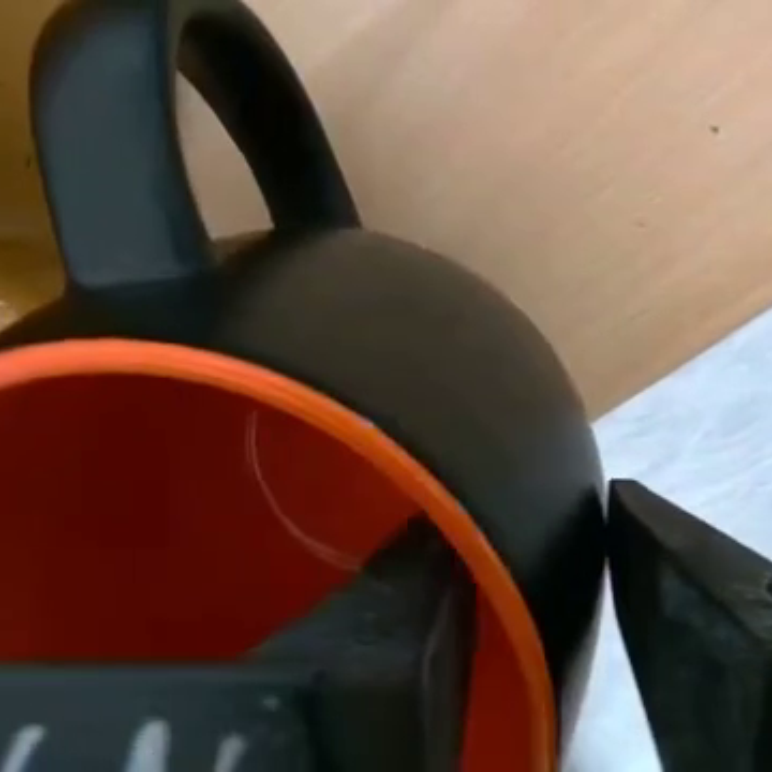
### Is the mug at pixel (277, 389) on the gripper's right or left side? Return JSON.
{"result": "left"}

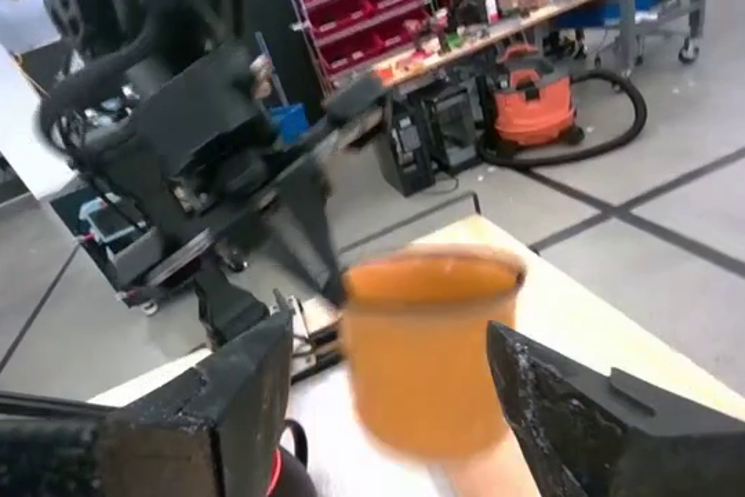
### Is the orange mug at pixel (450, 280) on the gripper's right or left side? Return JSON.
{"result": "right"}

